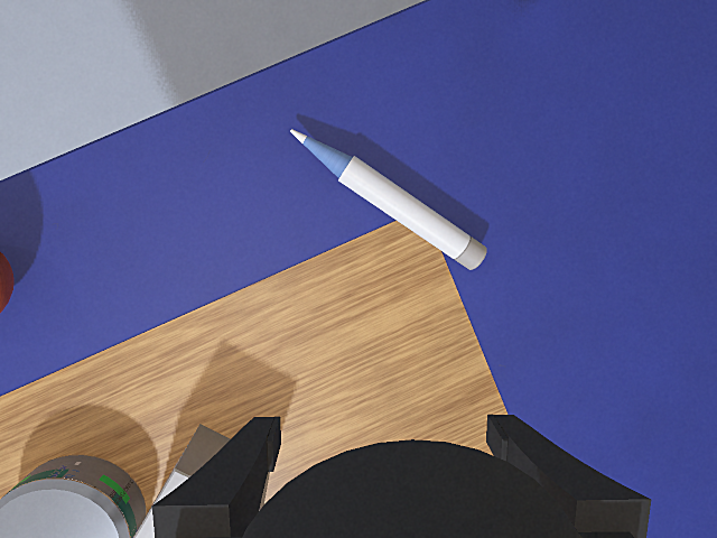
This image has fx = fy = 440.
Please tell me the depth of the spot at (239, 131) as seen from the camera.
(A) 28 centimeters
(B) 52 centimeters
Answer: A
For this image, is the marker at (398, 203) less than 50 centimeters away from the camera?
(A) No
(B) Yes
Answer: B
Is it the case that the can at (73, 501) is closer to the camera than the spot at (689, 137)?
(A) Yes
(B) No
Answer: A
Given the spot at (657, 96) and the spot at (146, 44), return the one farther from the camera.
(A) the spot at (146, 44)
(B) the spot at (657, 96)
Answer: A
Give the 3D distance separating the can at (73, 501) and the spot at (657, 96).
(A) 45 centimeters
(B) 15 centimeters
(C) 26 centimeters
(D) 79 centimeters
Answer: A
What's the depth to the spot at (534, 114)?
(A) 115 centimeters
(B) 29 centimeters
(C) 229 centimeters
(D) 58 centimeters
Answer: B
